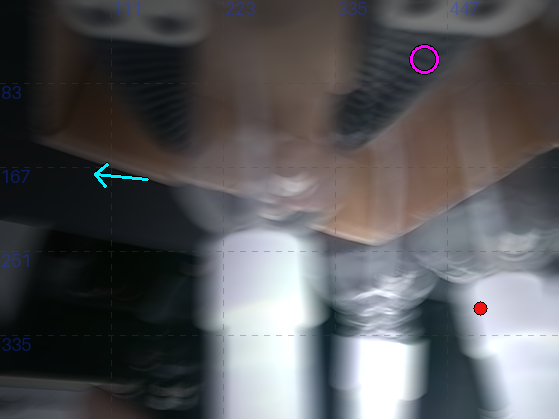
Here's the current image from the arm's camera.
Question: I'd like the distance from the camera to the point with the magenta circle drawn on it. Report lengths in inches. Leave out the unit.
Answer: 3

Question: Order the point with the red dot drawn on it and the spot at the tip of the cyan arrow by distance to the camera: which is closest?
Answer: point with the red dot drawn on it

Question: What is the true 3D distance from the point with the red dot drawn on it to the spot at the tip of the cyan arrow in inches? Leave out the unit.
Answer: 10

